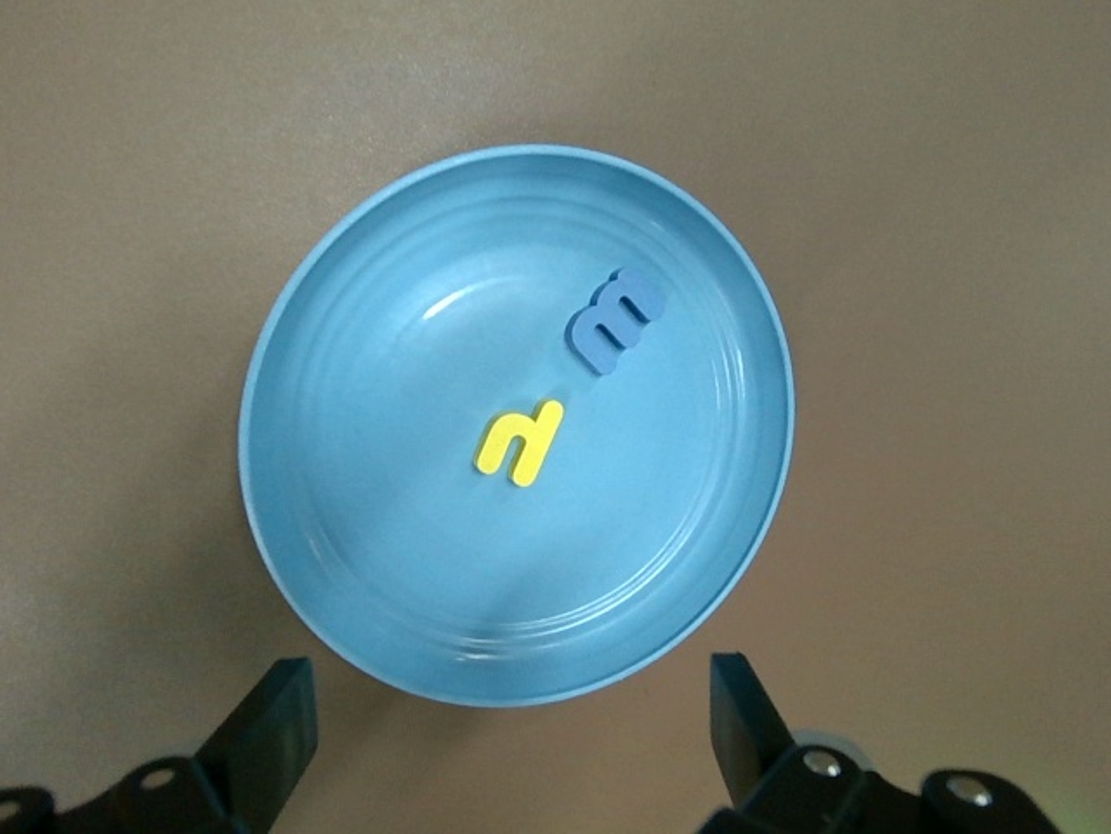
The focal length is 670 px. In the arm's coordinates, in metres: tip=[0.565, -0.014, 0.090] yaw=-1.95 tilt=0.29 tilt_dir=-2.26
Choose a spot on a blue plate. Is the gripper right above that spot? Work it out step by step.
Blue plate: pixel (417, 522)
Spot straight below the gripper: (459, 534)
Offset right in the picture ≈ -0.016 m
Offset up in the picture ≈ 0.007 m
Picture right, in the arm's axes = (cos(yaw), sin(yaw)) = (cos(-1.95), sin(-1.95)) = (-0.370, -0.929)
Picture up, in the arm's axes = (-sin(yaw), cos(yaw)) = (0.929, -0.370)
Move = offset right × picture right + offset up × picture up = -0.016 × (-0.370, -0.929) + 0.007 × (0.929, -0.370) = (0.012, 0.012) m
New position = tip + move = (0.565, -0.014) + (0.012, 0.012) = (0.577, -0.002) m
Distance to move = √(0.012² + 0.012²) = 0.017 m
Lined up (within 0.02 m)? 0.017 < 0.02, so yes
